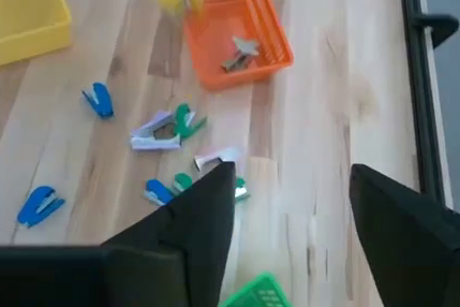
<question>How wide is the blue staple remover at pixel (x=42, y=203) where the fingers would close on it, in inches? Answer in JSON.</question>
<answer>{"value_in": 1.0}</answer>
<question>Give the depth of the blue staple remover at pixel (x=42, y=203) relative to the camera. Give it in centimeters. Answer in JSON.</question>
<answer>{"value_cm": 33.8}</answer>
